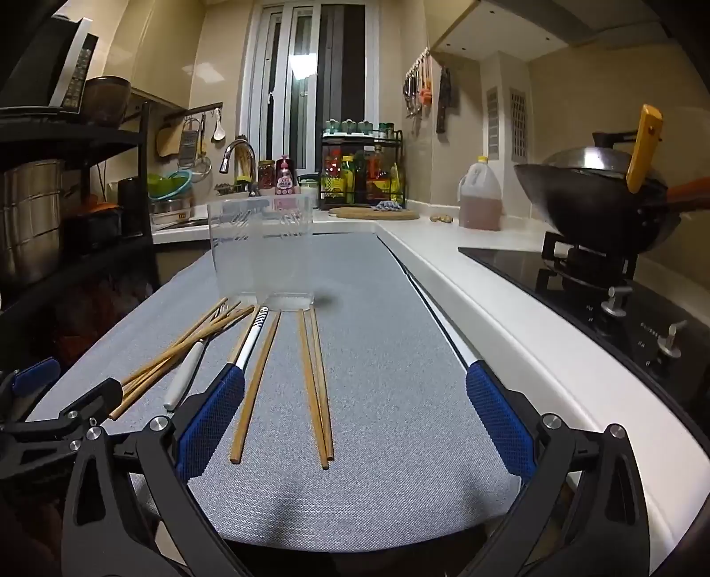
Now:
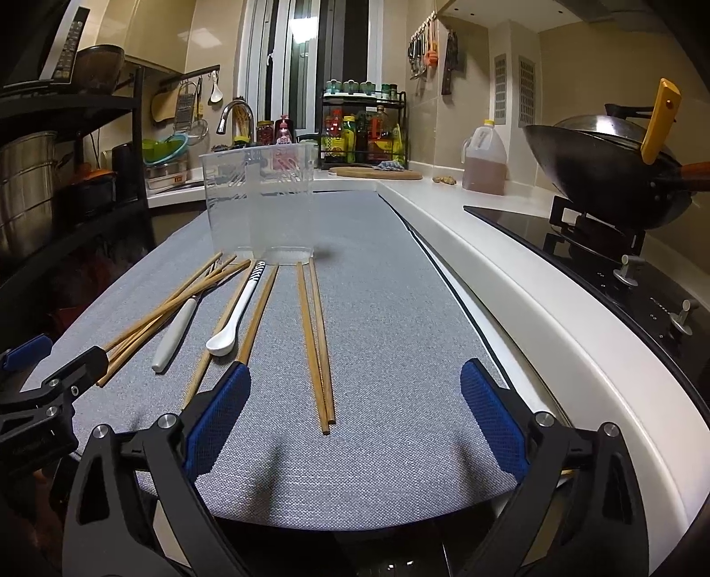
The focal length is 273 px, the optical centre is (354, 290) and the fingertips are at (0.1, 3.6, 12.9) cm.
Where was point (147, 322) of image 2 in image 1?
[157, 363]
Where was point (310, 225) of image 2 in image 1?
[311, 270]
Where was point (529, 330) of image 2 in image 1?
[515, 373]
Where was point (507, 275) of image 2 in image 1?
[494, 322]
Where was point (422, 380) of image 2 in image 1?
[414, 420]
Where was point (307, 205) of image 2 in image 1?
[307, 248]
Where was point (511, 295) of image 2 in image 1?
[498, 340]
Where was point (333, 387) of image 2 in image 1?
[332, 428]
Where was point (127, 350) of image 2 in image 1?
[139, 387]
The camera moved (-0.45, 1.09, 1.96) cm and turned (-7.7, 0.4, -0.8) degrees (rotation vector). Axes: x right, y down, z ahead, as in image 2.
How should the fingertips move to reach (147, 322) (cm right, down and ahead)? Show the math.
In image 1: (157, 363)
Lens distortion: too large to triangulate
Estimated depth ~ 20.5 cm
Right of the camera ~ -19.9 cm
Down from the camera ~ 3.1 cm
From the fingertips = (right, down, depth) - fingertips = (-19.9, 3.1, 20.5) - (0.1, 3.6, 12.9) = (-20.0, -0.5, 7.6) cm
Would closing now pinch that exact spot? no
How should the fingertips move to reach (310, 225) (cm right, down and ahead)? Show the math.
In image 1: (311, 270)
Lens distortion: too large to triangulate
Estimated depth ~ 33.0 cm
Right of the camera ~ -5.5 cm
Down from the camera ~ -8.1 cm
From the fingertips = (right, down, depth) - fingertips = (-5.5, -8.1, 33.0) - (0.1, 3.6, 12.9) = (-5.6, -11.7, 20.1) cm
Would closing now pinch that exact spot? no
